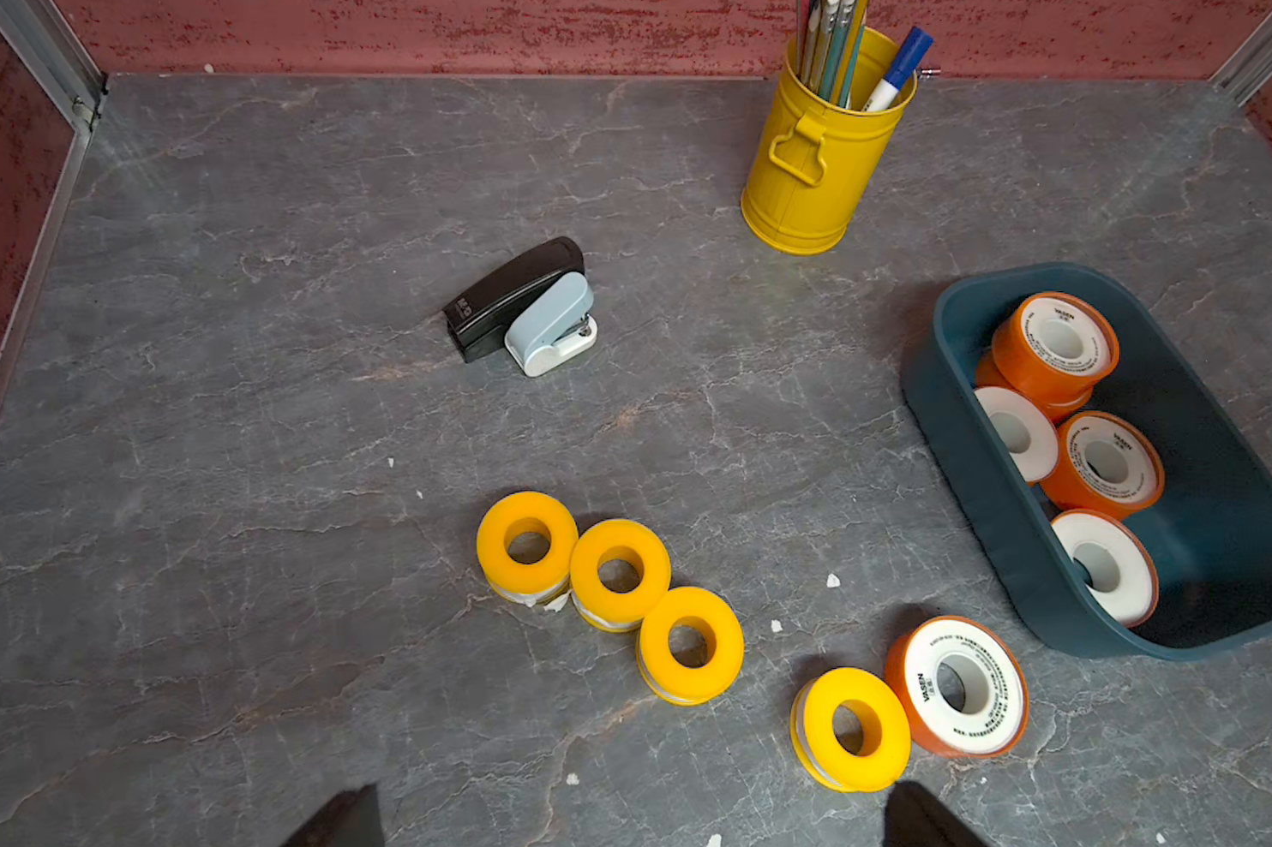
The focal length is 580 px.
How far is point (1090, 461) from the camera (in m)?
0.410
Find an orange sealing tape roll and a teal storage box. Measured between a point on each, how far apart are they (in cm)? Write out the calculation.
Orange sealing tape roll: pixel (1106, 479), depth ≈ 40.7 cm
Teal storage box: pixel (1226, 536), depth ≈ 36.6 cm
Gap across the image ≈ 5.5 cm
Depth gap = 40.7 − 36.6 = 4.1 cm
Total distance = √(gap across the image² + depth gap²) = √(5.5² + 4.1²) = 6.9 cm
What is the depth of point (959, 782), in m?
0.324
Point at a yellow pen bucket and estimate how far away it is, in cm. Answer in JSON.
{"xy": [819, 143], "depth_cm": 38.8}
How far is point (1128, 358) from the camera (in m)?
0.402
